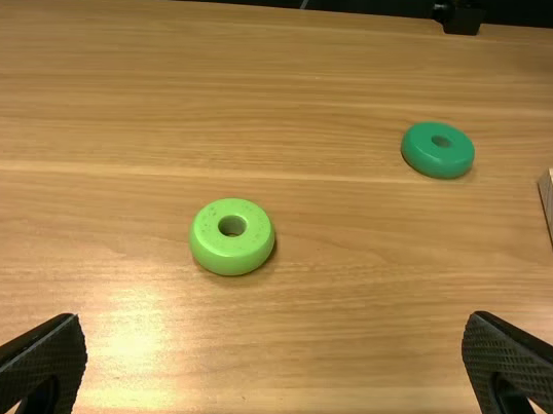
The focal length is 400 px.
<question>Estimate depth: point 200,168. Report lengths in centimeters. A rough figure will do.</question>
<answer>31 centimeters</answer>
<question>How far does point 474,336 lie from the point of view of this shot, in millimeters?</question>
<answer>78 millimeters</answer>
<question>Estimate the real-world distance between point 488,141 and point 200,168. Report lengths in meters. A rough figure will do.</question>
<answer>0.26 meters</answer>
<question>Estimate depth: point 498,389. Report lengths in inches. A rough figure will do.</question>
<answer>3 inches</answer>
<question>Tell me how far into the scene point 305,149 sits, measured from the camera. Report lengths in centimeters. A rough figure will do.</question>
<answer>33 centimeters</answer>
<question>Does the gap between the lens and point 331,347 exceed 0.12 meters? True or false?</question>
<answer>true</answer>
